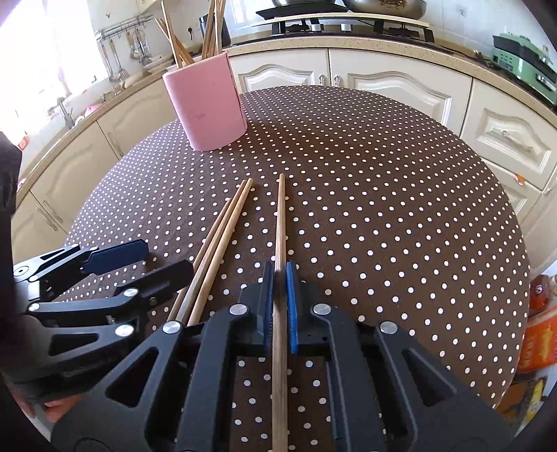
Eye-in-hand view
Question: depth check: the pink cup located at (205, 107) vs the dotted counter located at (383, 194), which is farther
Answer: That would be the pink cup.

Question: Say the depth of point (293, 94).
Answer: Roughly 33.4 centimetres.

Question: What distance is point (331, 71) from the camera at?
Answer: Close to 50.7 centimetres.

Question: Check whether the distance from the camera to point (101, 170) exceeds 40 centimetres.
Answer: Yes.

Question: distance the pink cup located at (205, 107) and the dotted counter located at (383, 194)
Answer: roughly 19.9 centimetres

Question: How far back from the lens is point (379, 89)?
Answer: About 47.5 centimetres.

